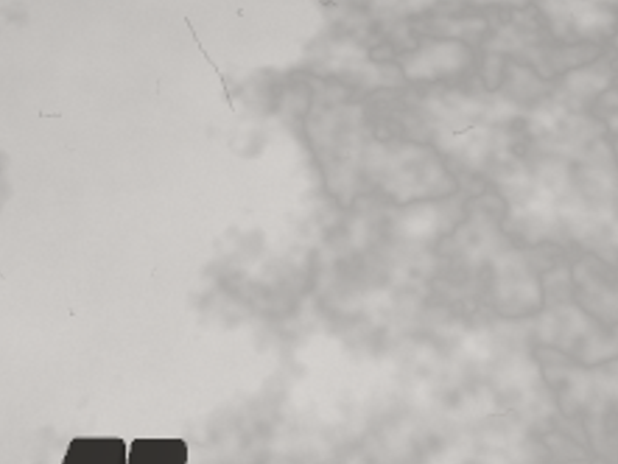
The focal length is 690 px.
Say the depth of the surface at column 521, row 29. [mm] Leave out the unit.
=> 182
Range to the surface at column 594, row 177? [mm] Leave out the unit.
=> 168
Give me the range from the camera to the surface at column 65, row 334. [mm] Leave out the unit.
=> 143
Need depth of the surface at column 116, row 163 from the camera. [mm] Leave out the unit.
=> 159
